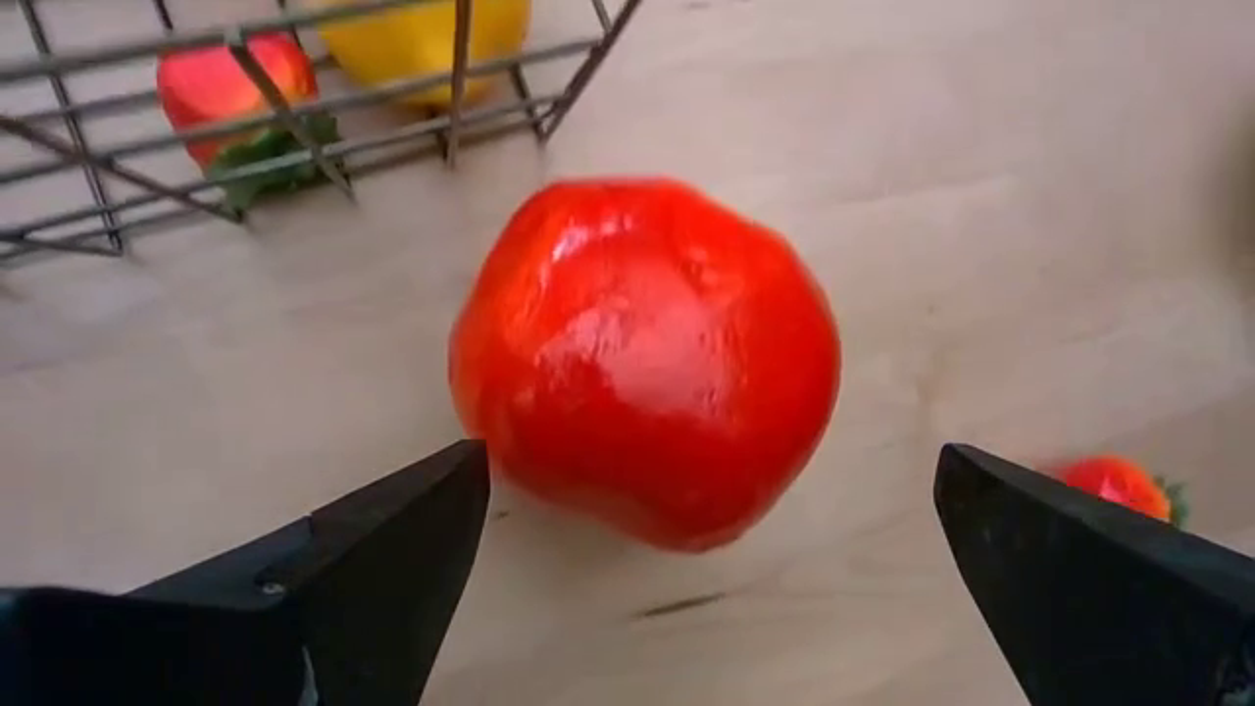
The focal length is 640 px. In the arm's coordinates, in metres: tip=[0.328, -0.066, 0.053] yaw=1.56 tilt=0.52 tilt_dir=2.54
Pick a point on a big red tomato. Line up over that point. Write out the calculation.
Big red tomato: at (648, 363)
Where the gripper would land: (682, 468)
Error right in the image ~ -0.007 m
Error up in the image ~ 0.019 m
Image right, in the arm's axes = (cos(yaw), sin(yaw)) = (cos(1.56), sin(1.56)) = (0.011, 1.000)
Image up, in the arm's axes = (-sin(yaw), cos(yaw)) = (-1.000, 0.011)
Move = error right * image right + error up * image up = -0.007 * (0.011, 1.000) + 0.019 * (-1.000, 0.011) = (-0.019, -0.007) m
New position = tip + move = (0.328, -0.066) + (-0.019, -0.007) = (0.309, -0.073) m
Distance to move = sqrt((-0.019)**2 + (-0.007)**2) = 0.02025 m
Lined up before moving (within 0.02 m)? 0.02025 >= 0.02, so no
